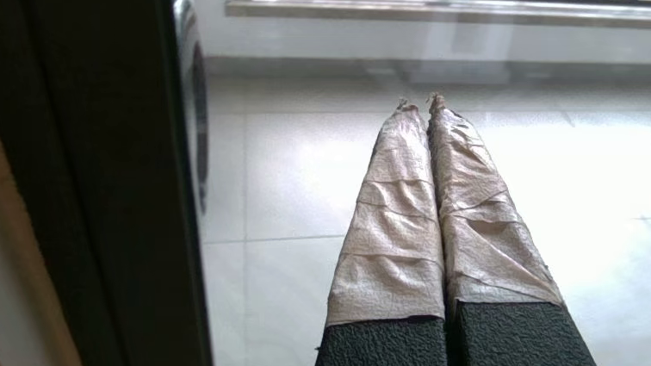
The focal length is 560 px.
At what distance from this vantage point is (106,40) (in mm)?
241

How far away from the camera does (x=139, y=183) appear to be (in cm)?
31.0

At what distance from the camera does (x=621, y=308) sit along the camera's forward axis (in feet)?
4.440

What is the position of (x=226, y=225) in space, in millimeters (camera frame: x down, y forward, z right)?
(105, 1455, -247)

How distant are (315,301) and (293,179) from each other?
1.292ft

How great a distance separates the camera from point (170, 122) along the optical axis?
286 millimetres

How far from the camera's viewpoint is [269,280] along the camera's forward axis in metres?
1.346

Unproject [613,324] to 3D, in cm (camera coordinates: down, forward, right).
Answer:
(34.7, 132.2, 70.8)

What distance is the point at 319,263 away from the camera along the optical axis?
1.384 m

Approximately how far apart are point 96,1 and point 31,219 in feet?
0.409

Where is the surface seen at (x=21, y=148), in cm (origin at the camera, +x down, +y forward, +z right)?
(-1.6, 26.1, -13.5)

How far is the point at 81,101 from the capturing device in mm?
259

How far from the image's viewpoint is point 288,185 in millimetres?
1558

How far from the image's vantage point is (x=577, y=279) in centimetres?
140.5

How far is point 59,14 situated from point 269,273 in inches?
46.03

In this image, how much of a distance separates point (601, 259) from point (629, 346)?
25.5cm

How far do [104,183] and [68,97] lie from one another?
61mm

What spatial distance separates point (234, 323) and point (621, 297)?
959 millimetres
